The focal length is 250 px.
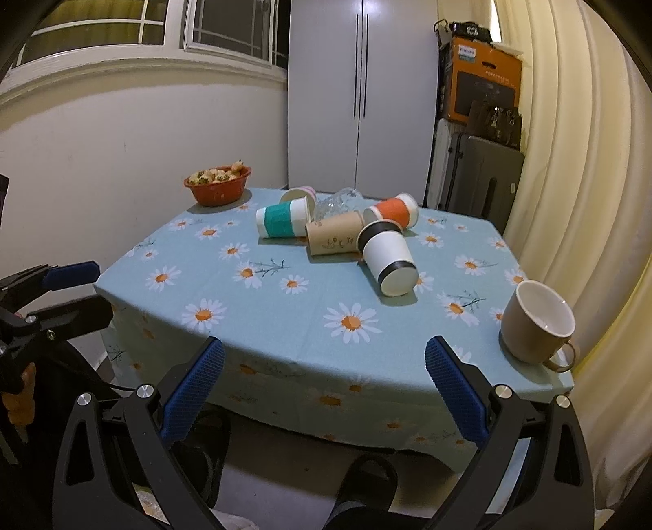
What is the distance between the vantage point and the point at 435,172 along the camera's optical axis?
1.427 meters

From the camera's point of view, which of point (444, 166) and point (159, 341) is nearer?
point (159, 341)

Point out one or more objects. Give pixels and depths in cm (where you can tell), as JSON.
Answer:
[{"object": "brown cup", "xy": [334, 239], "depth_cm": 37.4}, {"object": "beige mug", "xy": [536, 321]}, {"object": "orange cup", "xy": [394, 210], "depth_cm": 44.3}, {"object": "teal-banded cup", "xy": [281, 215], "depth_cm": 41.1}]

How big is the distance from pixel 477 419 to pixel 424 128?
1714mm

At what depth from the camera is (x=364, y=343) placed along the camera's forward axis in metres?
0.264

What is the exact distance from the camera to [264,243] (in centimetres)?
43.5

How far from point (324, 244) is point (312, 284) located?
0.222ft

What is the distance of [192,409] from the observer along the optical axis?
76mm

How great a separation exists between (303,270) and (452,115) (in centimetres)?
130.2

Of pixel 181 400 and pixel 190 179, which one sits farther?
pixel 190 179

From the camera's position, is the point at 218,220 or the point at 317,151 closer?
the point at 218,220

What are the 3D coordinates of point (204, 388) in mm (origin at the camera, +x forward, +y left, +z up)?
(88, 50, -49)

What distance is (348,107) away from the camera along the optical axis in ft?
4.531

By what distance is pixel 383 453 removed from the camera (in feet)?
1.551

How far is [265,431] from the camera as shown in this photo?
522mm

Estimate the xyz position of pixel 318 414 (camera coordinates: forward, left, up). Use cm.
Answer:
(30.5, 0.6, -19.8)

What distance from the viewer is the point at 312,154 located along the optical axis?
1.634m

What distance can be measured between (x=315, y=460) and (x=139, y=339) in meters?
0.461
